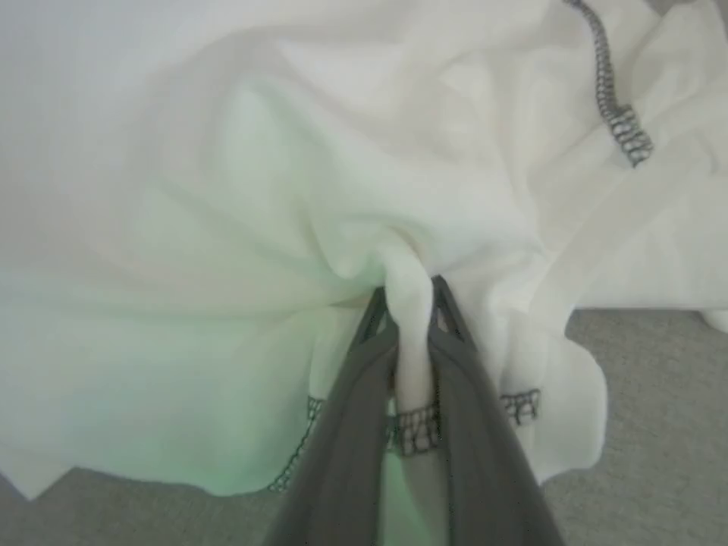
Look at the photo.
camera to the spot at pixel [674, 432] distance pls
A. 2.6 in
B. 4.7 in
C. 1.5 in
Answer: B.
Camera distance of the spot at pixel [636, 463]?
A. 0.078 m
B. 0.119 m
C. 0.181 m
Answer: B.
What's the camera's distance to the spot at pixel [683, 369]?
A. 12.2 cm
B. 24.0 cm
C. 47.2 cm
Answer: A.
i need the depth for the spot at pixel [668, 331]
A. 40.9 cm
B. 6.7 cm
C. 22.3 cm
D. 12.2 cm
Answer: D.
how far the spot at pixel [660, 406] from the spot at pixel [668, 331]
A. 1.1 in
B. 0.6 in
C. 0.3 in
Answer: A.
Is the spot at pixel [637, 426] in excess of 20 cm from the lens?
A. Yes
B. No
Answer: B.
